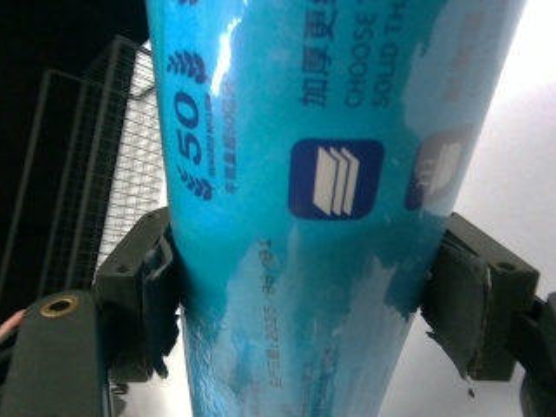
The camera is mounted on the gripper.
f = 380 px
> Which is nearest the camera out of the spot at pixel (9,63) and the blue package located at (313,190)?
The blue package located at (313,190)
> Which is nearest the camera out of the spot at pixel (251,350) and the spot at pixel (456,28)?
The spot at pixel (456,28)
> Tell me the distance between the camera and the spot at pixel (301,162). No need to be exact. Write numbers in words.
Five centimetres
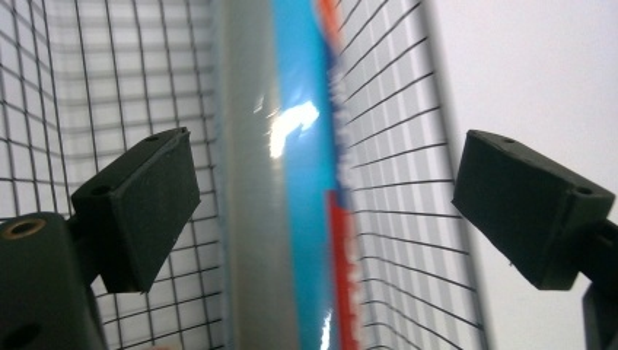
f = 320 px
> Which is nearest the camera out of the spot at pixel (560,181) and the spot at pixel (257,153)?
The spot at pixel (560,181)
> Which is nearest the camera out of the spot at pixel (153,22) and the spot at pixel (560,175)?
The spot at pixel (560,175)
> Tell me the distance between the camera and the spot at pixel (502,159). No need to be exact. Write numbers in words.
Eight centimetres
